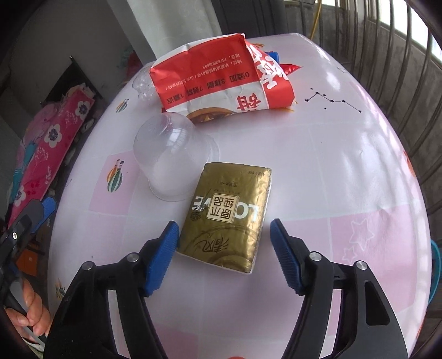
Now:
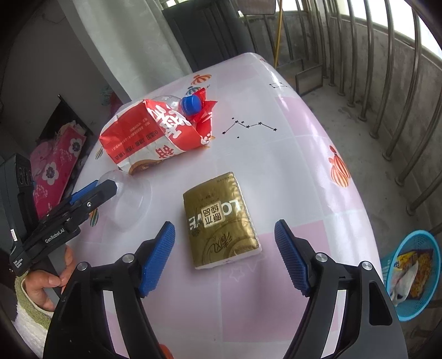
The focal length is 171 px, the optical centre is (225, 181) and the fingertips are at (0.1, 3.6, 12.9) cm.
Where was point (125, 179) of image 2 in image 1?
[189, 125]
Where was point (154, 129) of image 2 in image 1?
[246, 70]
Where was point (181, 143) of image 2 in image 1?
[272, 96]
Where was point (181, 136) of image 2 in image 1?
[275, 88]
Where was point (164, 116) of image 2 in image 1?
[260, 60]
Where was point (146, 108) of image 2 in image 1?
[244, 42]
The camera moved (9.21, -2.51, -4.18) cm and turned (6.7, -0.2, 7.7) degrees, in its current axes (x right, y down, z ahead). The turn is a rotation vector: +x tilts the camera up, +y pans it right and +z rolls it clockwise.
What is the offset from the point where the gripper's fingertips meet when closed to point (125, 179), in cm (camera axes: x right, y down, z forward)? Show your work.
Match in image 1: (189, 125)
Lens distortion: too large to triangulate
Estimated depth ≈ 19.1 cm
Right of the camera ≈ -12.9 cm
Down from the camera ≈ -0.3 cm
From the fingertips = (right, down, depth) − fingertips = (-12.9, -0.3, 19.1) − (0.1, 3.6, 12.9) = (-13.0, -3.9, 6.2) cm
Between the fingers? no
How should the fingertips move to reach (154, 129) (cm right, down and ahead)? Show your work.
Match in image 1: (246, 70)
Lens distortion: too large to triangulate
Estimated depth ≈ 18.5 cm
Right of the camera ≈ -8.6 cm
Down from the camera ≈ -6.3 cm
From the fingertips = (right, down, depth) − fingertips = (-8.6, -6.3, 18.5) − (0.1, 3.6, 12.9) = (-8.7, -9.9, 5.6) cm
Between the fingers? no
